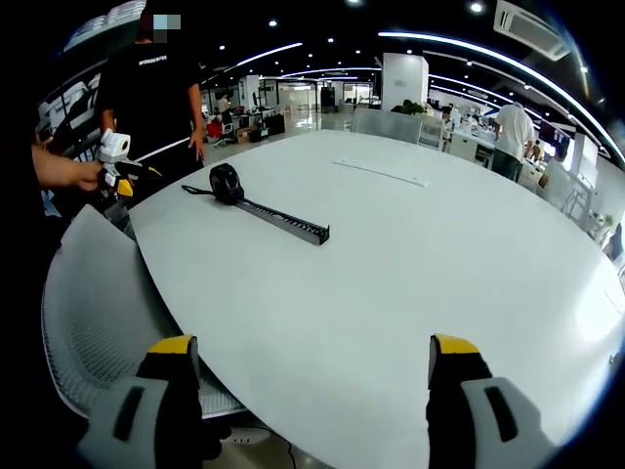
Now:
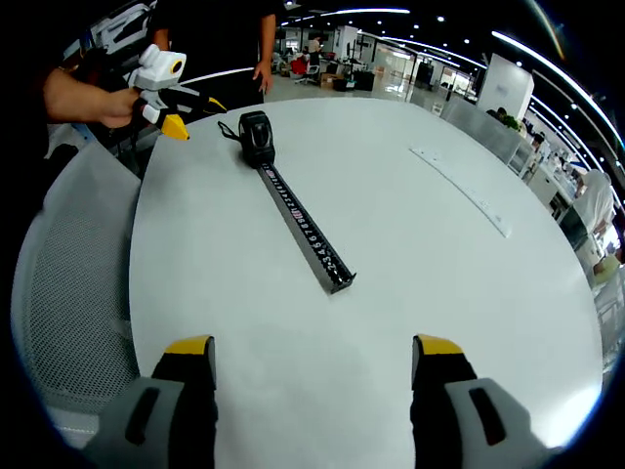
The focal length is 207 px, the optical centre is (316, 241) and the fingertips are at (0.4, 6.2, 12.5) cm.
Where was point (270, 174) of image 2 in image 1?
[246, 204]
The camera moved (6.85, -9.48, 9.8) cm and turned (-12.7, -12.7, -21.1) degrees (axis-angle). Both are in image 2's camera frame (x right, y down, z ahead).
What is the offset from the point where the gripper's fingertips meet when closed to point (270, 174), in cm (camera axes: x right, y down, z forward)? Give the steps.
In image 1: (246, 204)
Lens distortion: small
Corrected for the turn = (246, 204) rotated by (12.7, 12.7, 21.1) degrees = (317, 142)
Disparity in x = 317 - 270 = 47 px
Pixels from centre = 317 - 316 = 1 px
Depth = (focal length × move right - pixels from centre × move ahead) / disparity = (207 × 6.85 - 1 × 9.8) / 47 = (1417.95 - 9.8) / 47 = 1408.15 / 47 = 30.0 cm
Right of the camera ≈ -7.1 cm
Down from the camera ≈ -10.3 cm
From the fingertips = (right, down, depth) - fingertips = (-7.1, -10.3, 30.0) - (0.4, 6.2, 12.5) = (-7.5, -16.5, 17.5) cm
Between the fingers? no
